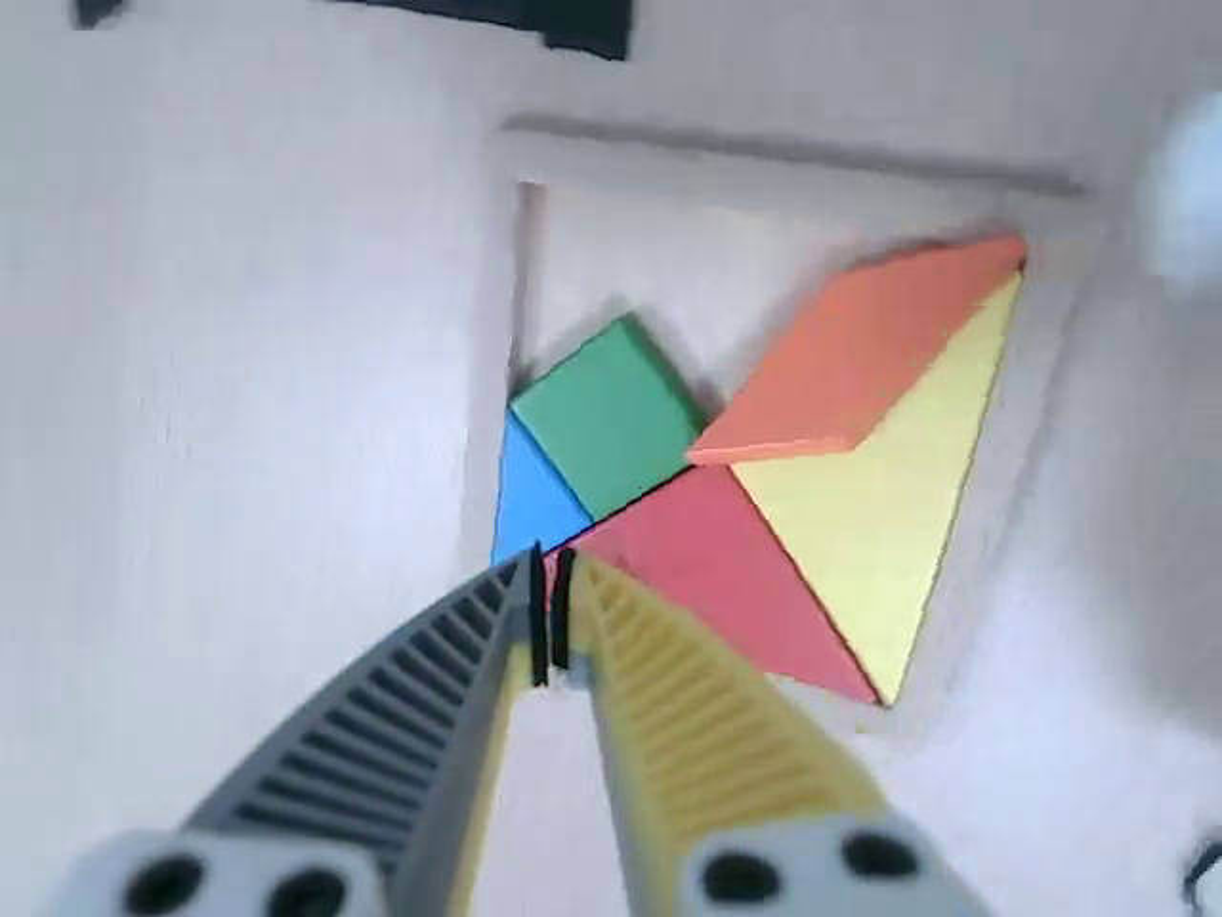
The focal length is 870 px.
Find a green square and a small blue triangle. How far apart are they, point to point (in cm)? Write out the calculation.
Green square: at (608, 409), depth: about 19.8 cm
Small blue triangle: at (531, 501), depth: about 21.2 cm
Gap across the image: about 2.9 cm
Depth gap = 21.2 - 19.8 = 1.4 cm
Distance = sqrt(gap across the image^2 + depth gap^2) = sqrt(2.9^2 + 1.4^2) = 3.2 cm
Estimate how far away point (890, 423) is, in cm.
18.1
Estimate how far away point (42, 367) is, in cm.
25.9
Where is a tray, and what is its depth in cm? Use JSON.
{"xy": [764, 161], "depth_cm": 17.7}
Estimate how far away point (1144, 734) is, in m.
0.19
